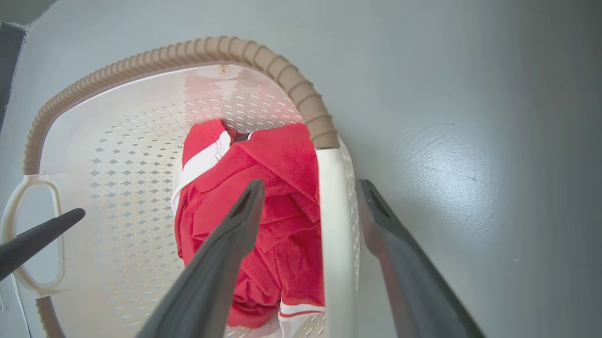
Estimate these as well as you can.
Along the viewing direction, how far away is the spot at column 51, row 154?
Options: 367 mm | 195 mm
195 mm
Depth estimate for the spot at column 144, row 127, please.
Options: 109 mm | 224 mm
224 mm
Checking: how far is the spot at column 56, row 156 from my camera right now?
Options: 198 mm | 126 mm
198 mm
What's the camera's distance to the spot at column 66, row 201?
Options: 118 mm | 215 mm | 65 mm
215 mm
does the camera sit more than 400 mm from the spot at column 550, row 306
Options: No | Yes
No
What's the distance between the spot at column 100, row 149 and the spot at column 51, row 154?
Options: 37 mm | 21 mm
37 mm
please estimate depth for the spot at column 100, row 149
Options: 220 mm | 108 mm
220 mm
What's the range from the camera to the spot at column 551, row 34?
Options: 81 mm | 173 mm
173 mm
